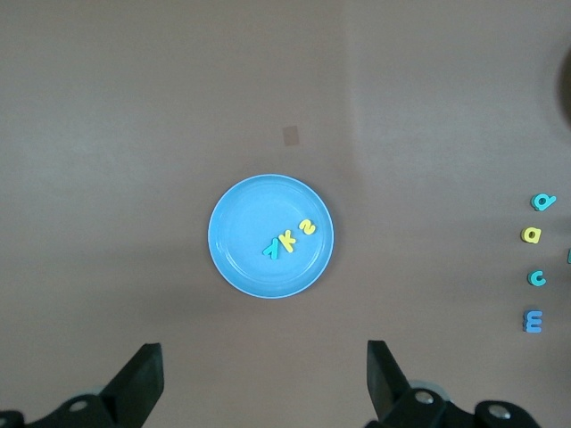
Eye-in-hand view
How far forward is the blue plate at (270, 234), measured from the fingertips along where the gripper points?
=> Roughly 39.9 centimetres.
